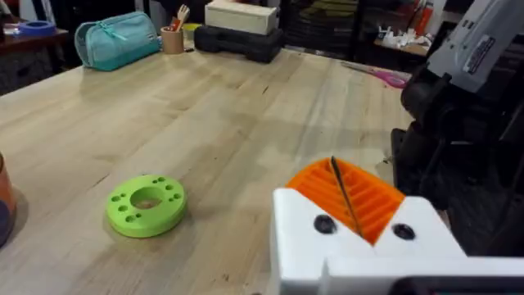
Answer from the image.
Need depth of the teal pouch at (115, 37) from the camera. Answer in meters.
Looks like 0.67 m.
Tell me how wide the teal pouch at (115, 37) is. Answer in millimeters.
Something like 108 mm.
